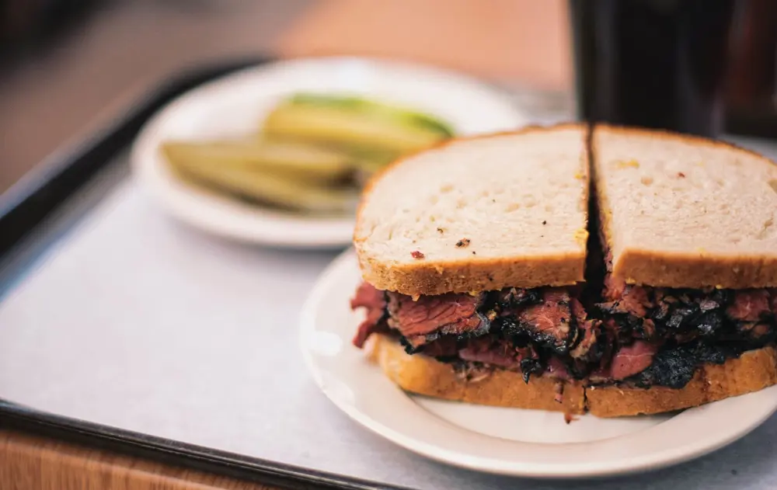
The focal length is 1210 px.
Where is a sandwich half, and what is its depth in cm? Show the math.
Location: (480, 269)
Edge pixels: (478, 402), (482, 137)
Apparent size = √((482 − 478)² + (402 − 137)²) = 265 px
Physical size ≈ 7.9 cm
Distance from the camera = focal length × physical size / apparent size = 1210 × 7.9 / 265 = 36.1 cm
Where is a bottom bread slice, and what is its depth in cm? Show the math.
Location: (472, 388)
Edge pixels: (370, 357), (584, 405)
Apparent size = √((584 − 370)² + (405 − 357)²) = 219 px
Physical size ≈ 6.6 cm
Distance from the camera = focal length × physical size / apparent size = 1210 × 6.6 / 219 = 36.5 cm
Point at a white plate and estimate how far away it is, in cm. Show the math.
Location: (261, 98)
Edge pixels: (137, 175), (500, 92)
Apparent size = √((500 − 137)² + (175 − 92)²) = 372 px
Physical size ≈ 17.3 cm
Distance from the camera = focal length × physical size / apparent size = 1210 × 17.3 / 372 = 56.3 cm
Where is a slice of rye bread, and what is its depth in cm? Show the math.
Location: (479, 215)
Edge pixels: (356, 245), (587, 187)
Apparent size = √((587 − 356)² + (245 − 187)²) = 238 px
Physical size ≈ 7.5 cm
Distance from the camera = focal length × physical size / apparent size = 1210 × 7.5 / 238 = 38.1 cm
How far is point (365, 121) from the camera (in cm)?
53.3
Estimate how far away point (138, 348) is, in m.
0.42
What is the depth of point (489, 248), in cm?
35.6
